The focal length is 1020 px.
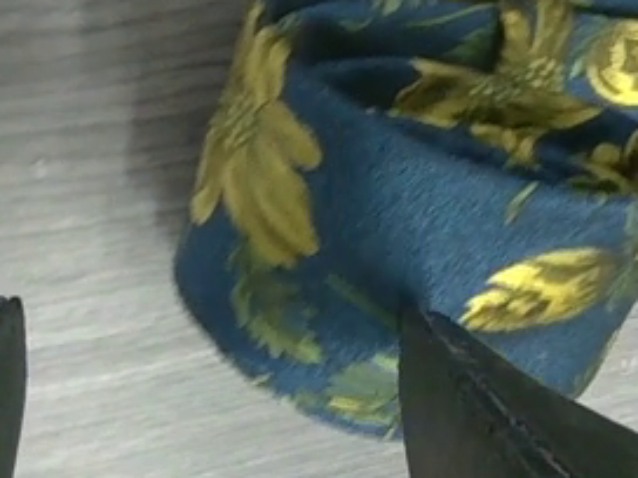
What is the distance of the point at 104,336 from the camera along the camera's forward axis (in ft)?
0.665

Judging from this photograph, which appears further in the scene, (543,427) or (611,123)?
(611,123)

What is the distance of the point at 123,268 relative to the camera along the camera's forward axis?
197mm

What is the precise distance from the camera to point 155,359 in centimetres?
21.0

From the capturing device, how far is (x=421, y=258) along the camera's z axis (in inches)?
5.83

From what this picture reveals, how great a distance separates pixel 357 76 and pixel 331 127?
2.5cm

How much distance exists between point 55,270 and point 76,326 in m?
0.014

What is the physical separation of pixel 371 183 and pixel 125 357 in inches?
3.31

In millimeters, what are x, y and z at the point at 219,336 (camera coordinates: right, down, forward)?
(-17, 16, 169)

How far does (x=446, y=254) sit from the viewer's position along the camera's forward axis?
14.8 cm

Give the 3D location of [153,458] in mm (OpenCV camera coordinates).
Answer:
(-37, 48, 222)

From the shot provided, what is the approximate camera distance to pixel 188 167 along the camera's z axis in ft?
0.630

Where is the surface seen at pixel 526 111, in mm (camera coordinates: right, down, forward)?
(33, -21, 165)

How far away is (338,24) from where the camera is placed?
17.6cm

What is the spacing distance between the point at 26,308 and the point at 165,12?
0.208 feet

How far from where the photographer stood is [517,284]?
5.97 inches

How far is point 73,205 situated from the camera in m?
0.187

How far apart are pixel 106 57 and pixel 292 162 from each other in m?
0.047

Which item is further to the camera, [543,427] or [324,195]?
[324,195]
